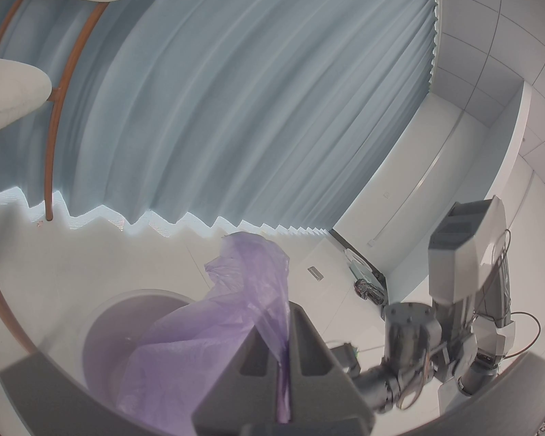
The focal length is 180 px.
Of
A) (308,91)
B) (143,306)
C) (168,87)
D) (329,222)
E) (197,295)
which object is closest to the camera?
(143,306)

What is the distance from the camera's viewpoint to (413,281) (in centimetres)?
121.6

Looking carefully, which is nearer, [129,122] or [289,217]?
[129,122]

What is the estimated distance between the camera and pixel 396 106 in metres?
1.348

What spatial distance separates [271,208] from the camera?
3.918 feet

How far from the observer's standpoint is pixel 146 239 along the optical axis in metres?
0.582

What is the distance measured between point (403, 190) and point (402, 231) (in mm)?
564

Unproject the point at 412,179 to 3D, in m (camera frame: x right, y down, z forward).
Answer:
(1.922, -0.531, 1.987)

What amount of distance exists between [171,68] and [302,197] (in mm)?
1144

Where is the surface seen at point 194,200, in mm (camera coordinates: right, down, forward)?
(-375, -83, 809)

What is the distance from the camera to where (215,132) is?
565mm

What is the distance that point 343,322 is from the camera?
88.7 cm

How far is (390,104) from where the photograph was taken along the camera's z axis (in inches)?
49.26

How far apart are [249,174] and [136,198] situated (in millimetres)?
560

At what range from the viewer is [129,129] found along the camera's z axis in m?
0.425

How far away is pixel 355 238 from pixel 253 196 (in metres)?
1.965

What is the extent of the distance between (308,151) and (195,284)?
0.920 meters

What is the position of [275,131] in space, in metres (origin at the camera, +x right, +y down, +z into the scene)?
(0.011, -0.371, 0.709)

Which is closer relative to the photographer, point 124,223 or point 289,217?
point 124,223

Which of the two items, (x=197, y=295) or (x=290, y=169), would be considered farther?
(x=290, y=169)

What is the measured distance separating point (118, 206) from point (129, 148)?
216 millimetres

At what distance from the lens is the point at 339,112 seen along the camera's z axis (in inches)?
36.79

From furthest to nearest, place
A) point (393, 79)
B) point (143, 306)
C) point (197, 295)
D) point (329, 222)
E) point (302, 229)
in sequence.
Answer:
point (329, 222) → point (302, 229) → point (393, 79) → point (197, 295) → point (143, 306)
